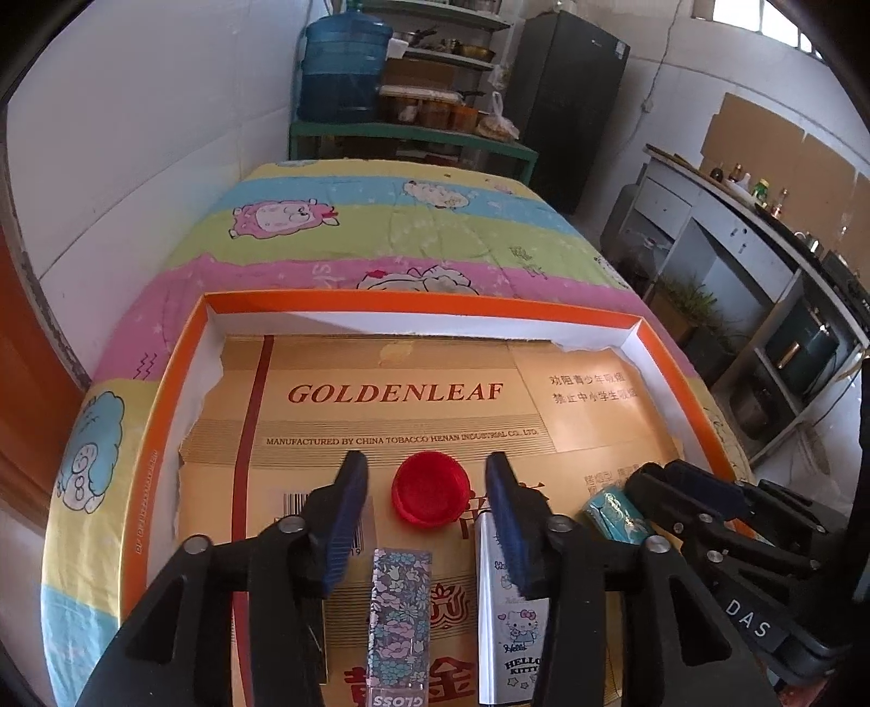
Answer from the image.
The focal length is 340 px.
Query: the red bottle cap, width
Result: approximately 3.2 centimetres
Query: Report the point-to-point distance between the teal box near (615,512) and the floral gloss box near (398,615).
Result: approximately 10.3 centimetres
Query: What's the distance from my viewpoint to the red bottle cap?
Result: approximately 12.3 centimetres
